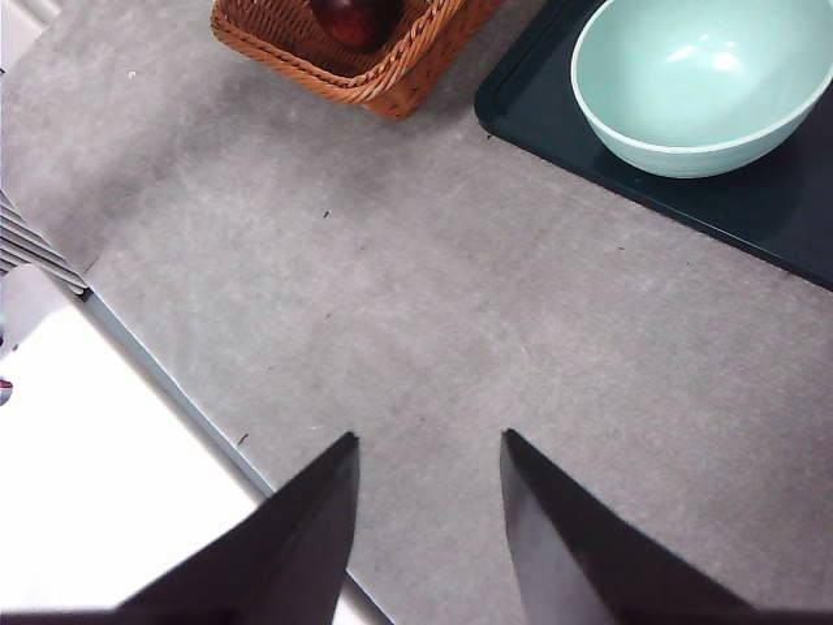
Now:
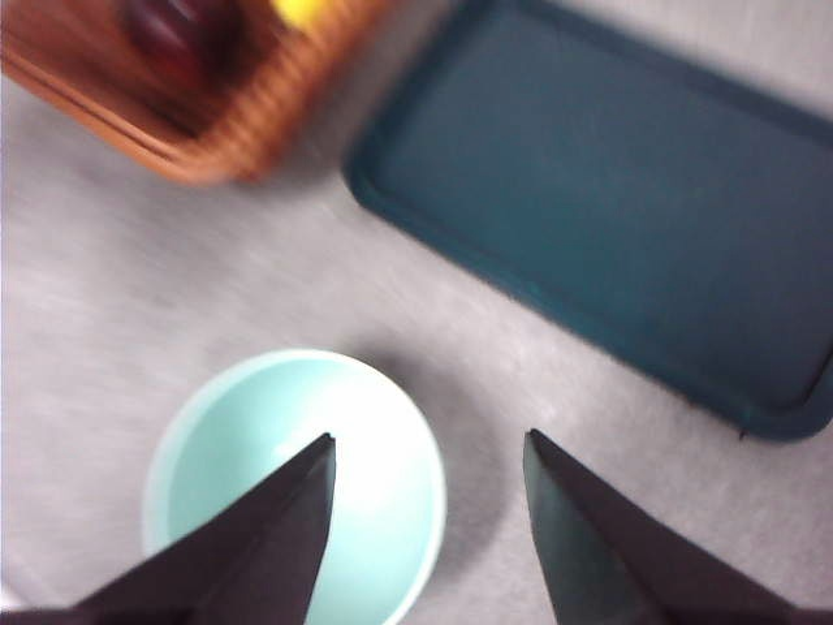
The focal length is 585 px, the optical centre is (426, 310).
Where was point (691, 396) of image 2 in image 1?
[791, 266]
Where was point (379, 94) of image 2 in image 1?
[507, 43]
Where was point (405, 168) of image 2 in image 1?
[527, 97]
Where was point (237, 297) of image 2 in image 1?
[383, 207]
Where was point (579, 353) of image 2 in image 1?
[681, 236]
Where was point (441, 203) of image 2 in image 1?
[557, 122]
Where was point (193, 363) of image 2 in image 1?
[346, 258]
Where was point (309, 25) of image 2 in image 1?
out of view
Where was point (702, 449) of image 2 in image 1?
[801, 314]
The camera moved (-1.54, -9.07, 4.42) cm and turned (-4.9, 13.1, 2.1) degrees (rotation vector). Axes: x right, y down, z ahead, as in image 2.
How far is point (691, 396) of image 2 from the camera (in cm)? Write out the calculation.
In image 1: (791, 266)
Lens distortion: small
Corrected for the turn = (791, 266) rotated by (4.9, -13.1, -2.1) degrees = (626, 212)
Disparity in y = 212 − 396 = -184 px
Pixels from centre = 212 − 310 = -98 px
Depth = (focal length × move down − pixels from centre × move ahead) / disparity = (585 × (-9.07) − (-98) × 4.42) / (-184) = (-5305.95 − (-433.16)) / (-184) = -4872.79 / (-184) = 26.5 cm
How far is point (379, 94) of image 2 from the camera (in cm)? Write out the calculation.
In image 1: (507, 43)
Lens distortion: small
Corrected for the turn = (507, 43) rotated by (4.9, -13.1, -2.1) degrees = (362, -20)
Disparity in y = -20 − 94 = -114 px
Pixels from centre = -20 − 310 = -330 px
Depth = (focal length × move down − pixels from centre × move ahead) / disparity = (585 × (-9.07) − (-330) × 4.42) / (-114) = (-5305.95 − (-1458.6)) / (-114) = -3847.35 / (-114) = 33.7 cm
